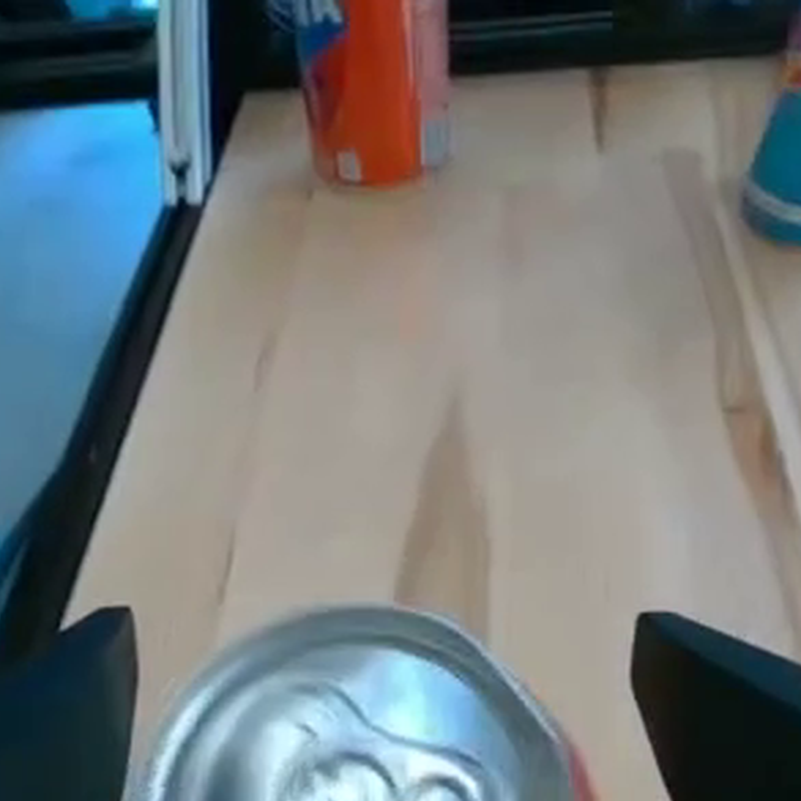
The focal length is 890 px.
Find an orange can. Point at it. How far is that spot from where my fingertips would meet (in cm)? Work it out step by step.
Where the fingertips would meet: at (408, 645), depth ≈ 10.9 cm
Orange can: at (370, 42), depth ≈ 35.5 cm
Forward = object depth − fingertip depth = 35.5 − 10.9 = 24.6 cm
Right of the fingertips ≈ 0.9 cm
Down from the fingertips ≈ -20.0 cm
Straight-line distance = √(forward² + right² + down²) = √(24.6² + 0.9² + (-20.0)²) = 31.7 cm
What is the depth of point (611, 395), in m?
0.313
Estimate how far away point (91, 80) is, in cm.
49.2
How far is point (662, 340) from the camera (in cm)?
32.7
